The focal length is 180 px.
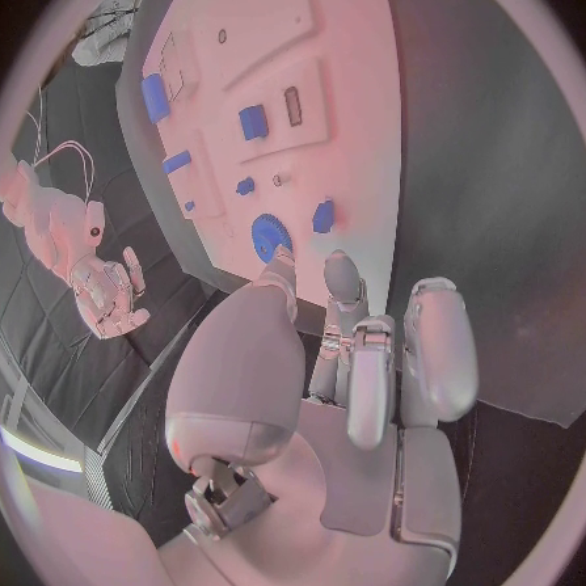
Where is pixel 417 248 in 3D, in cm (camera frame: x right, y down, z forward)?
(10.6, -3.2, 12.9)

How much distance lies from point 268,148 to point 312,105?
5.6 cm

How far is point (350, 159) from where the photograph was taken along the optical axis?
0.118 metres

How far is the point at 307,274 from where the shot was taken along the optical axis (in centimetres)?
22.7

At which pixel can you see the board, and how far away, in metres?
(340, 142), 0.115 metres

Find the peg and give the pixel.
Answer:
[323, 216]

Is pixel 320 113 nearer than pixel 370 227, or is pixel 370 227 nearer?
pixel 320 113

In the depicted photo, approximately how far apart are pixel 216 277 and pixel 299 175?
36.8cm

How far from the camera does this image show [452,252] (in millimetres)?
109

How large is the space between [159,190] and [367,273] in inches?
20.89

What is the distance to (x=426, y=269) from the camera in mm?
132

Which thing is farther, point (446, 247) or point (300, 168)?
point (300, 168)

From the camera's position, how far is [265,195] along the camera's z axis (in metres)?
0.192

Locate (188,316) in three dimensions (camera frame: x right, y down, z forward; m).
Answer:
(-0.895, 0.154, 1.373)

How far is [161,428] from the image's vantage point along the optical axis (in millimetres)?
688

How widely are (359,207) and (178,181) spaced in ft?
0.995

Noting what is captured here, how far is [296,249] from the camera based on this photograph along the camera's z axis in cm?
21.2

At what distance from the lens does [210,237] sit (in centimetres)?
33.7
